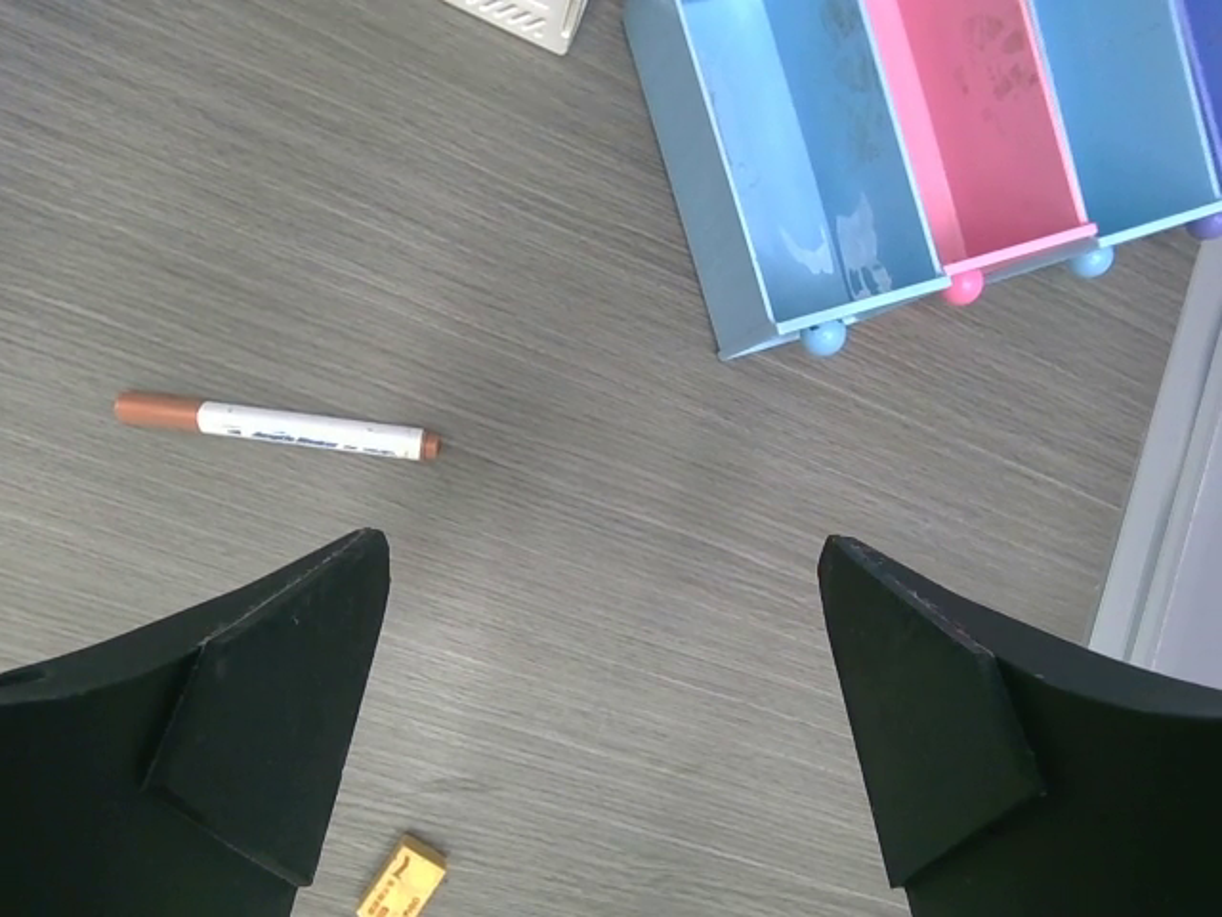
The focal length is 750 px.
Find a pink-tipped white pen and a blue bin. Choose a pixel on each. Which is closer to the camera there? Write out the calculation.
Pink-tipped white pen: pixel (142, 409), depth ≈ 28.7 cm
Blue bin: pixel (766, 94), depth ≈ 35.4 cm
Comparison: 28.7 < 35.4
Answer: pink-tipped white pen
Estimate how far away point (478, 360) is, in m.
0.33
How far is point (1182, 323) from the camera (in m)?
0.41
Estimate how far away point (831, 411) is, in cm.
36.0
